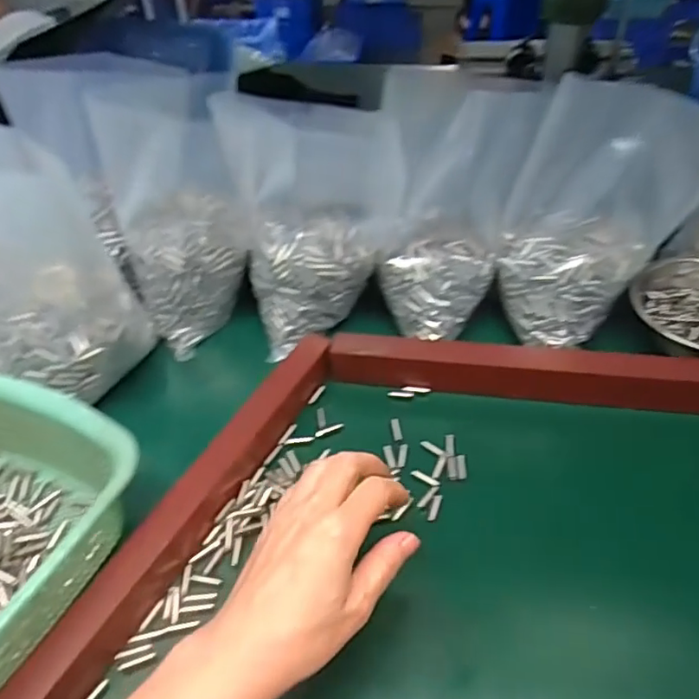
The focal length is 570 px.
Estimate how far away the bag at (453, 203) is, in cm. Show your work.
Opposite edges: (471, 73), (426, 339)
Real size: about 22.7 cm
Size in pixels = sqrt((471 - 426)^2 + (339 - 73)^2) = 270 px
Distance from the camera = focal length * real size / size in pixels = 570 * 22.7 / 270 = 47.9 cm
